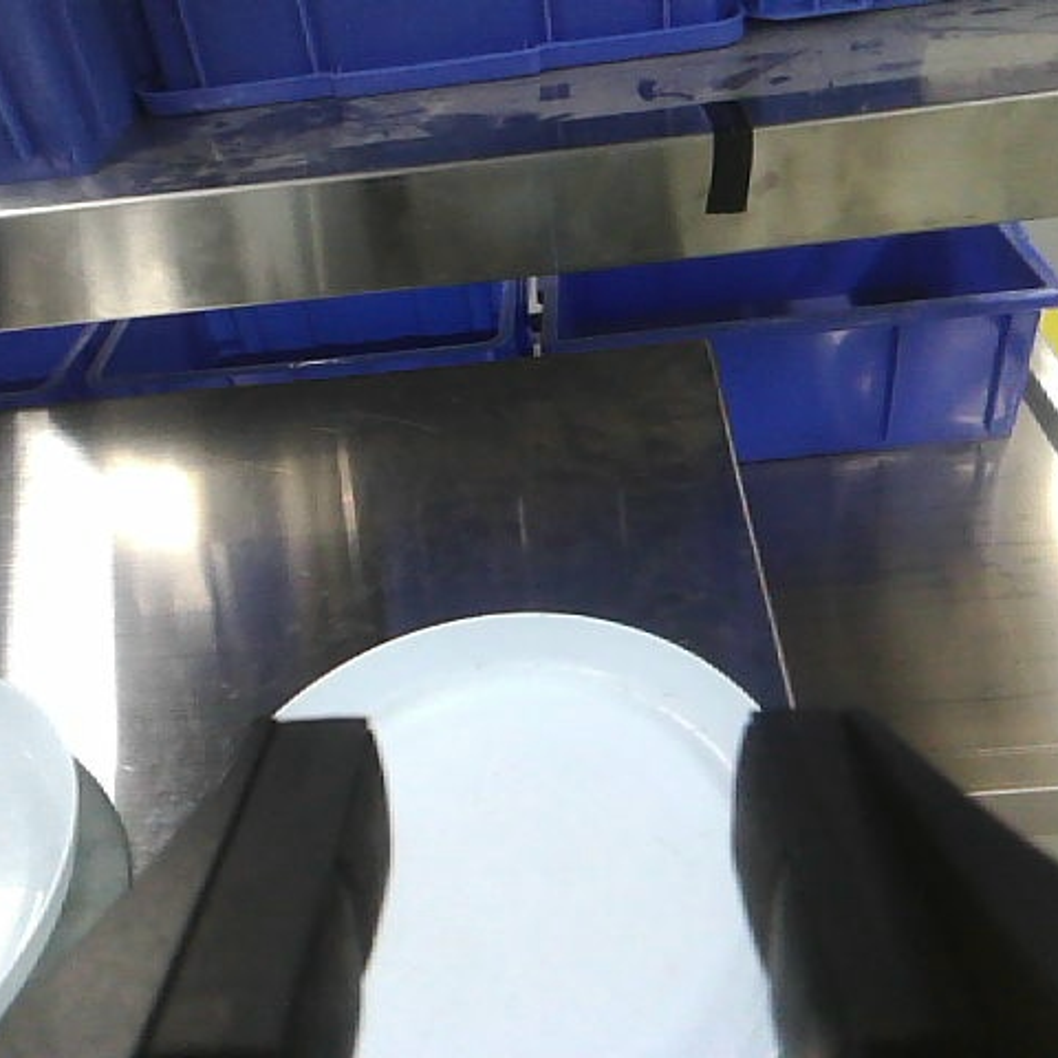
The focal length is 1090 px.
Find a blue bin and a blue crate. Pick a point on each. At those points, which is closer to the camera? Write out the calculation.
Blue bin: pixel (203, 353), depth: about 123.6 cm
Blue crate: pixel (865, 342), depth: about 101.9 cm
Compare the depths: 101.9 < 123.6
Closer to the camera: blue crate
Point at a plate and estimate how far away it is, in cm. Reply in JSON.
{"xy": [563, 920], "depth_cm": 31.2}
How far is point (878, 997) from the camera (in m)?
0.076
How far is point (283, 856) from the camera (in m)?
0.091
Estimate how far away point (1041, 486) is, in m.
1.043
